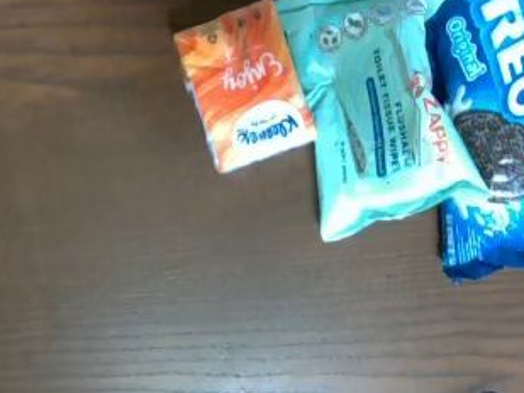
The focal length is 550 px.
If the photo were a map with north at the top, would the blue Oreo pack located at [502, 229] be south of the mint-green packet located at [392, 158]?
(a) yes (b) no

(a) yes

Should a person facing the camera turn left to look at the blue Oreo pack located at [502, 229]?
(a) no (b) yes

(b) yes

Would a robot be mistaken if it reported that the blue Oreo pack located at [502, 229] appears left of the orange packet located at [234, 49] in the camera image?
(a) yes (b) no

(a) yes

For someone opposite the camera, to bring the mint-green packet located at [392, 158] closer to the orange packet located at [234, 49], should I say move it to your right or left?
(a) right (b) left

(a) right

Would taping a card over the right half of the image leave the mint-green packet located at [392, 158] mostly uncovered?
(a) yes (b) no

(b) no

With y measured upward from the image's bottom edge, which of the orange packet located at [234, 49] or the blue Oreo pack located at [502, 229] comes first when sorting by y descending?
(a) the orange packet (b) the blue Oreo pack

(a) the orange packet

